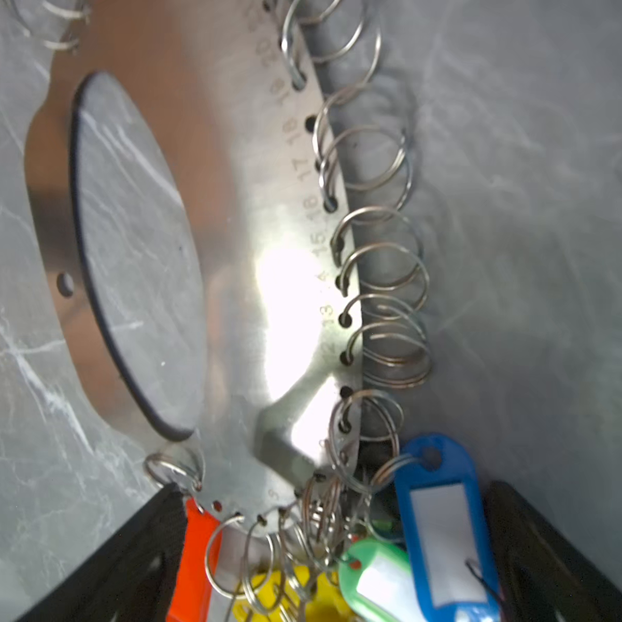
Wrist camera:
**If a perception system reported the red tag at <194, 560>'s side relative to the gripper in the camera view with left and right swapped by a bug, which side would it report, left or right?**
Right

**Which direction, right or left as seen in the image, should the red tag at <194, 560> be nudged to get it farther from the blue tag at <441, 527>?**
Left

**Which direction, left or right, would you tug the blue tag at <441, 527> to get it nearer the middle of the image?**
Left

